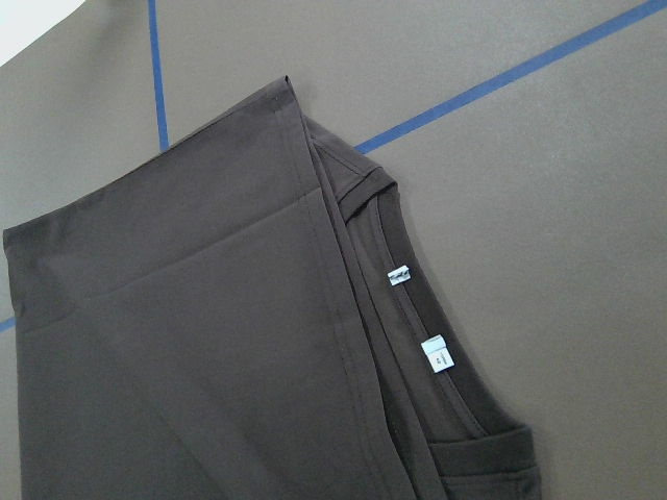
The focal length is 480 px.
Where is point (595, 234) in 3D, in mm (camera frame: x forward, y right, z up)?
(266, 144, 7)

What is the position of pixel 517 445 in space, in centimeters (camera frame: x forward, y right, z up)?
(24.6, 9.3, -10.1)

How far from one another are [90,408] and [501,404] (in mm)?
311

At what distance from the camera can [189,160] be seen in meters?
0.428

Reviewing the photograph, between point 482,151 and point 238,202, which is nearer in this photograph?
point 482,151

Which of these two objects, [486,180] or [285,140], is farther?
[285,140]

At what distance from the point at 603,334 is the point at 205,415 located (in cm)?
25.2

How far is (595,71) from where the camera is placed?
296 mm

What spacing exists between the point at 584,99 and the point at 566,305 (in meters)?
0.129

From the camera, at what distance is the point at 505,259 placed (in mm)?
282

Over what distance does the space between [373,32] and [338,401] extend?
284 millimetres

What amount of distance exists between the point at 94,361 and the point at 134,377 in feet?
0.167

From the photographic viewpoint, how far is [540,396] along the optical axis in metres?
0.251

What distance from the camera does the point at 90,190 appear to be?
0.478 m

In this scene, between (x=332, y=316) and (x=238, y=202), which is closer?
(x=332, y=316)

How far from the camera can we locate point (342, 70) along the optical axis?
0.388 m

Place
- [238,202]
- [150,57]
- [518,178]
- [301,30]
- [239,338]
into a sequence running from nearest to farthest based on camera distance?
[518,178], [239,338], [238,202], [301,30], [150,57]

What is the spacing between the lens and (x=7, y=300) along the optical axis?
47.6 centimetres

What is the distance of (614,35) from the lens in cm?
29.9

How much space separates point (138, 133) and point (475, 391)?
0.394m

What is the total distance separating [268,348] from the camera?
32.9cm

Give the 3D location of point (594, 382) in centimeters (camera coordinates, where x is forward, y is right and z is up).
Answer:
(24.3, 13.1, -6.8)

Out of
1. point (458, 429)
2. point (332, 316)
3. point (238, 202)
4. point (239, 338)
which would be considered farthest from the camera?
point (238, 202)
